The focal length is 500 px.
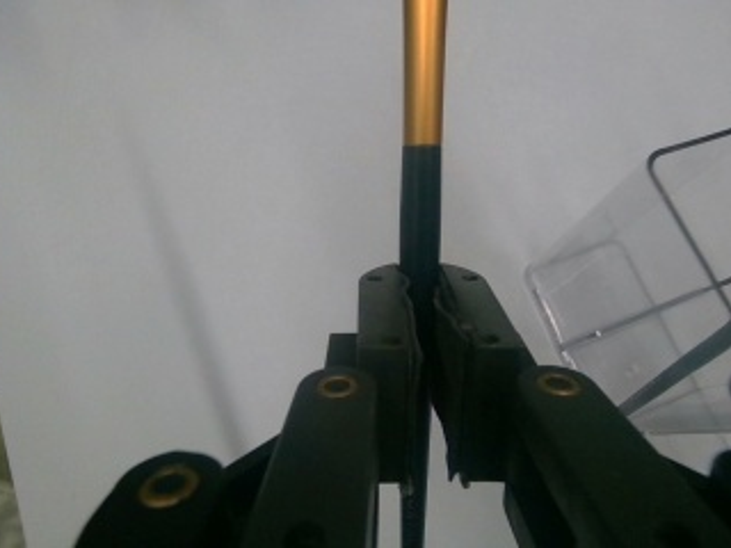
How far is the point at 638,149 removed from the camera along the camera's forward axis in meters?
0.269

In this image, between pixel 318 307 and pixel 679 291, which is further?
pixel 318 307

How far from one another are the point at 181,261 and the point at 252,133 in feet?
0.245

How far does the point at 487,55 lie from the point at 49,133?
0.233 m

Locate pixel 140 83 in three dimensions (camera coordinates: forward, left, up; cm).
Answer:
(25.6, 11.6, 9.8)

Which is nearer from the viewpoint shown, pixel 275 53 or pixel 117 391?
pixel 117 391

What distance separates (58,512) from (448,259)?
194 millimetres

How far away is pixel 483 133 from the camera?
0.263 meters

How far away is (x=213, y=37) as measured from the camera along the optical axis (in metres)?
0.269

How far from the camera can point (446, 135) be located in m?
0.261

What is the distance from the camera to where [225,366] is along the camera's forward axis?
8.47 inches

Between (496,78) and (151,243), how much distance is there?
0.202 metres

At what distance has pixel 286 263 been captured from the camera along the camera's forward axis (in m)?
0.232

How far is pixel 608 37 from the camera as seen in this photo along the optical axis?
0.959ft

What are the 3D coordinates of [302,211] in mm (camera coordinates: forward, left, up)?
(241, 30, 30)

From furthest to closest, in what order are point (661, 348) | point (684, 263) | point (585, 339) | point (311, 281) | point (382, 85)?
point (382, 85)
point (311, 281)
point (585, 339)
point (661, 348)
point (684, 263)

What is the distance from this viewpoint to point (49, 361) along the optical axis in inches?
8.27

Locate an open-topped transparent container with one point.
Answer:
(693, 275)
